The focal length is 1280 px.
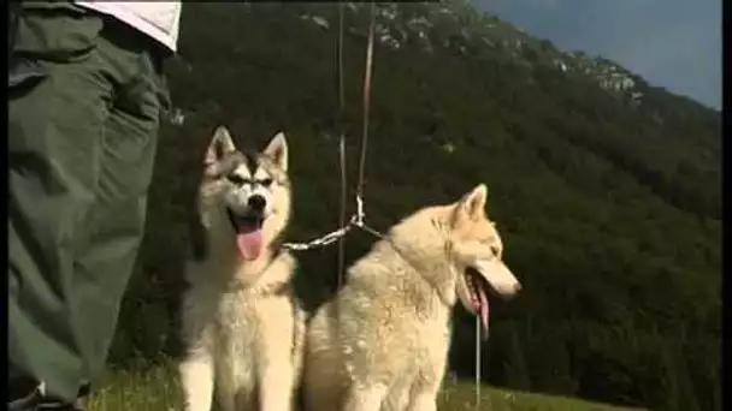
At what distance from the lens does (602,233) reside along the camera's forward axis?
285 centimetres

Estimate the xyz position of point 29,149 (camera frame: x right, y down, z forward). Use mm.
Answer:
(-564, -94, 2139)

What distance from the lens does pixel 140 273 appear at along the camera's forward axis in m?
2.77

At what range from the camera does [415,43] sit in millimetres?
2781

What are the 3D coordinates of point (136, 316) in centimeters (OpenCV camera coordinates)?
(-51, 25, 281)

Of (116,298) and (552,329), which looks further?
(552,329)

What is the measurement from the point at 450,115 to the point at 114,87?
2.68ft

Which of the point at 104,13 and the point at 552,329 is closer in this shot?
the point at 104,13

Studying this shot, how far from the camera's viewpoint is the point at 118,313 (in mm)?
2537

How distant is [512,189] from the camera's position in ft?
9.31

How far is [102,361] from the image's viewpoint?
2463mm

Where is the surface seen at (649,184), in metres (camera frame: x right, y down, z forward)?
(0.63, -0.05, 2.85)

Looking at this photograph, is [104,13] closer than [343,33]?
Yes

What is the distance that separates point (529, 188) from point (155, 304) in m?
0.87

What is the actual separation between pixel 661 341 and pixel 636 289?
0.13 m

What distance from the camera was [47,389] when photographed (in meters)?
2.20

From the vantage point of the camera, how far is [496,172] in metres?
2.84

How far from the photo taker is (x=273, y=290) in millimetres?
2887

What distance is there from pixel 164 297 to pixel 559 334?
895 mm

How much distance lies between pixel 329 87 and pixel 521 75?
1.51 feet

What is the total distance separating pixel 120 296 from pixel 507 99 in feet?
3.23
